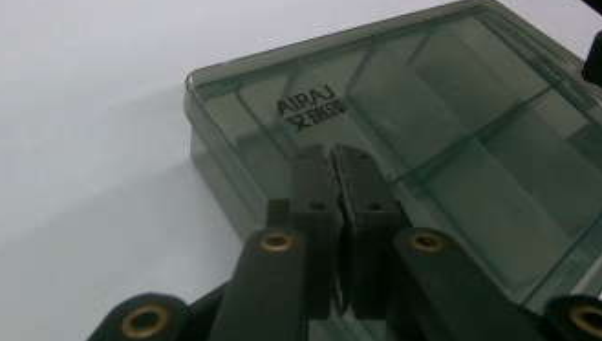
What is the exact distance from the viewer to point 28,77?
166 mm

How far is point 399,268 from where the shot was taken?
0.219 ft

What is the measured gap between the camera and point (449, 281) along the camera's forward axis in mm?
61

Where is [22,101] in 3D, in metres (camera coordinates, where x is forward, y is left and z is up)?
(0.160, 0.115, 0.028)

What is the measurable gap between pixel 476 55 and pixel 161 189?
17.8 centimetres

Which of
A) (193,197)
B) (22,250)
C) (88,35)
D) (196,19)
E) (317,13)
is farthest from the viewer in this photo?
(317,13)

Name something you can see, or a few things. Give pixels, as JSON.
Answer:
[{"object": "box", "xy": [489, 145]}]

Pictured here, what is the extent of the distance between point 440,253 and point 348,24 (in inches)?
8.55

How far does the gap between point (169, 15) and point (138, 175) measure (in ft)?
0.331

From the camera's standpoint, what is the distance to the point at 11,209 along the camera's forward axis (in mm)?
137

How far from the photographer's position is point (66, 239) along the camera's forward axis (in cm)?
13.8

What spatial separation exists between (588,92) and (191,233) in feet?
0.745

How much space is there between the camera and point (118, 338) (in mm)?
53

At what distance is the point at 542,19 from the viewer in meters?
0.340

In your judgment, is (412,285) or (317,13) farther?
(317,13)

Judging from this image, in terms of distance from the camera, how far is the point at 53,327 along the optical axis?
12.4cm

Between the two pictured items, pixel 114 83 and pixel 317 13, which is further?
pixel 317 13

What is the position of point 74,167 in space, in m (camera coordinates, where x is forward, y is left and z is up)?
(0.152, 0.088, 0.001)
